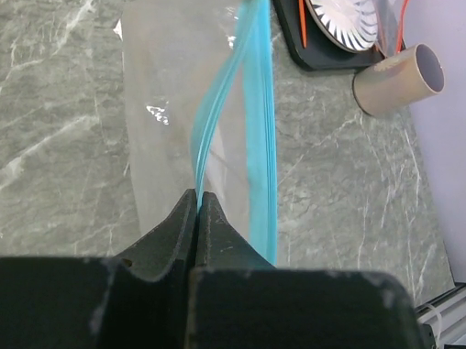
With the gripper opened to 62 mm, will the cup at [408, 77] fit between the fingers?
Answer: No.
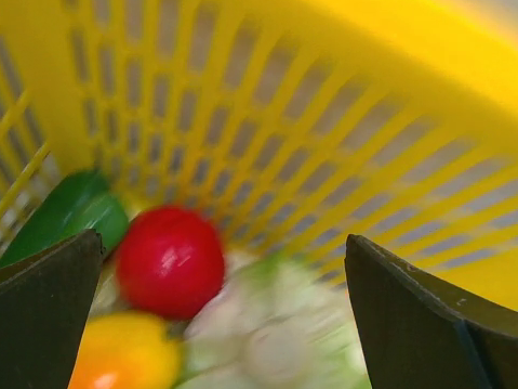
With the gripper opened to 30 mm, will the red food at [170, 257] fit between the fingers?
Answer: No.
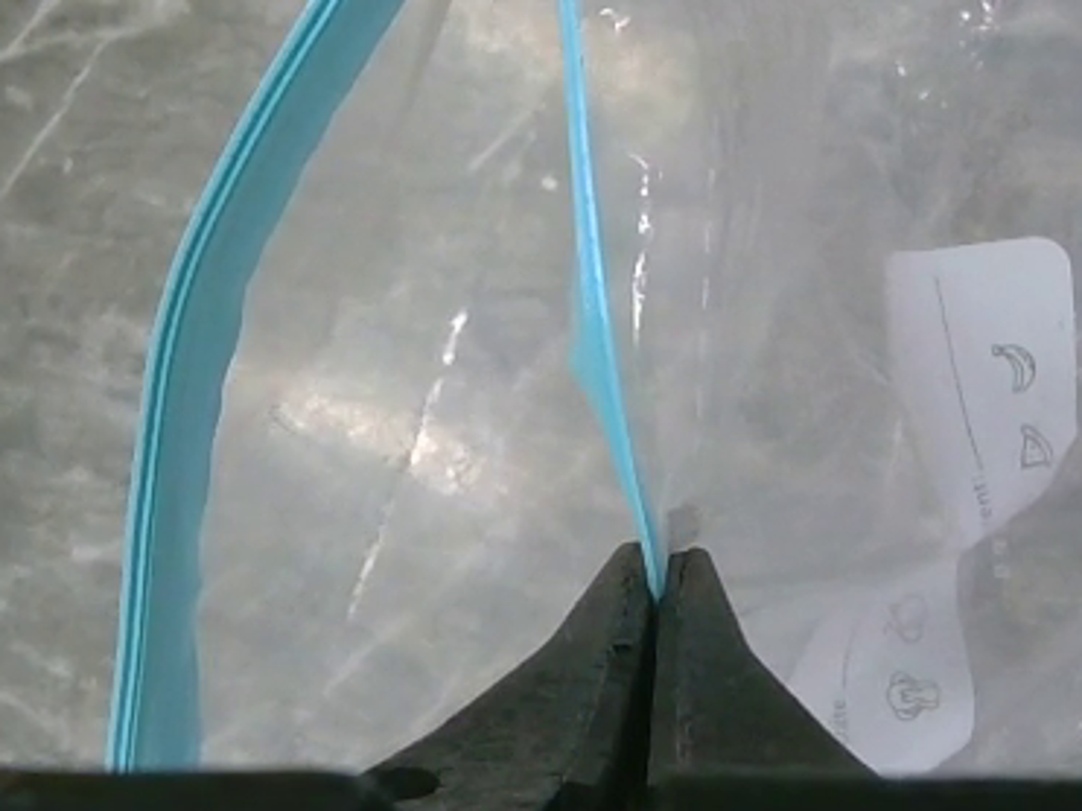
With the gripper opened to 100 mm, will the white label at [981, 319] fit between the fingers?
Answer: Yes.
